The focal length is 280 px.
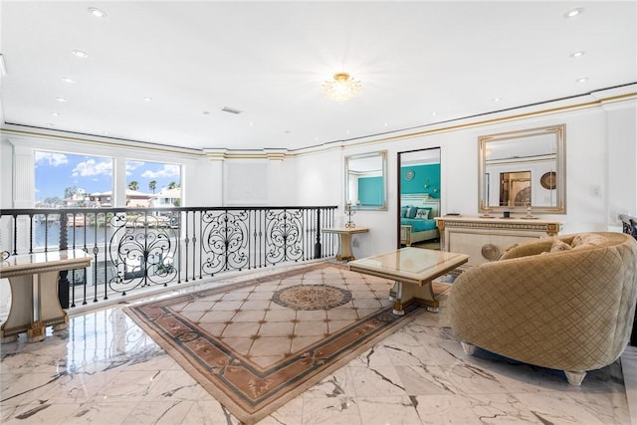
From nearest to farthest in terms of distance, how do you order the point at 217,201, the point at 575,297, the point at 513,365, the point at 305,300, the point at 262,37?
the point at 575,297
the point at 513,365
the point at 262,37
the point at 305,300
the point at 217,201

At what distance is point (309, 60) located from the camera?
2904 mm

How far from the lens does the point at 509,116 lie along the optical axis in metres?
4.39

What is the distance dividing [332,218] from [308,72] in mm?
3944

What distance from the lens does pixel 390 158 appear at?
5820mm

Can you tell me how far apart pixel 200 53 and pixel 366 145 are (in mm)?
4083

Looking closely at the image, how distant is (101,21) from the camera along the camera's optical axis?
2295 mm

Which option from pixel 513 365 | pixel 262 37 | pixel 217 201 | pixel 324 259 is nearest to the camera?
pixel 513 365

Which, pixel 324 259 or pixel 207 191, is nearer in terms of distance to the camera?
pixel 324 259

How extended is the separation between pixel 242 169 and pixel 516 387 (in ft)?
23.3

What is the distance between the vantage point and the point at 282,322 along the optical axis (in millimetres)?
2709

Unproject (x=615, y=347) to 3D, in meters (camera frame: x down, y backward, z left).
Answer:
(0.83, -1.72, -1.81)

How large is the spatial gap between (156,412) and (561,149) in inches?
212

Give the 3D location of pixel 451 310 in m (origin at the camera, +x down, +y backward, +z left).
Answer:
(0.75, -2.18, -1.03)

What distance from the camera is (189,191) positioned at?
7.48m

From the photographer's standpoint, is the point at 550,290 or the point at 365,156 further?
the point at 365,156

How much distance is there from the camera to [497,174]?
14.9ft

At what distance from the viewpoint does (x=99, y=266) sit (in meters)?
6.51

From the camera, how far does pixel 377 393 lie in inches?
67.6

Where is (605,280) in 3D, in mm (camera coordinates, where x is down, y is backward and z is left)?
(384, -1599, -1629)

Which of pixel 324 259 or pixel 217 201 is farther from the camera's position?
pixel 217 201

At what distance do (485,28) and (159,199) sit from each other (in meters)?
7.40

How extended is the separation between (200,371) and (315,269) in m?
3.12
